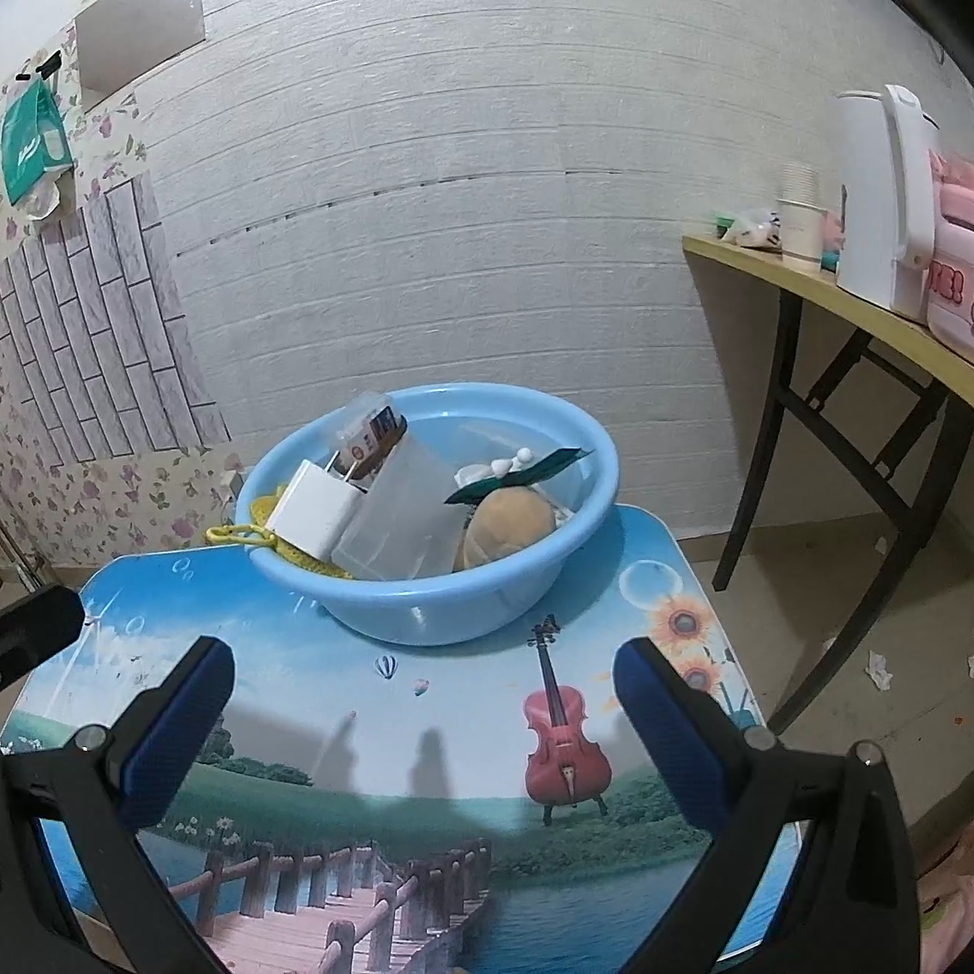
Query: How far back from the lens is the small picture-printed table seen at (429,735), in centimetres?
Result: Its depth is about 24.4cm.
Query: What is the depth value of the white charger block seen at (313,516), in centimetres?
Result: I'd say 25.1cm.
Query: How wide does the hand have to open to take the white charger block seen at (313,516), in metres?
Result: About 0.041m.
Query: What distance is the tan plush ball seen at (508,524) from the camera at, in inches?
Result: The tan plush ball seen at (508,524) sits about 9.2in away.
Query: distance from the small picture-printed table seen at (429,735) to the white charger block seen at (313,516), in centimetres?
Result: Around 14.2cm.
